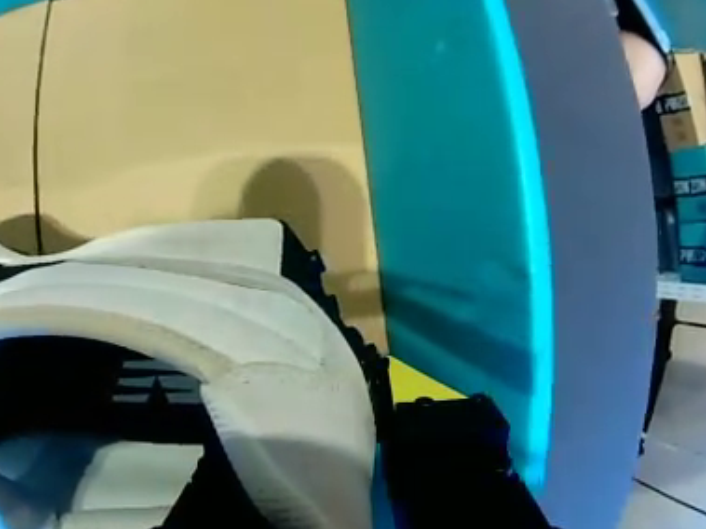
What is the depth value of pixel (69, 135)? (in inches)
Approximately 7.1 inches
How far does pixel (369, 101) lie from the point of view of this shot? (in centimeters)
Approximately 21.1 centimeters
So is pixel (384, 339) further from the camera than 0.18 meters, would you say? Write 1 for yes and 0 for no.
1
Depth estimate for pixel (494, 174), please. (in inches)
Approximately 4.6 inches
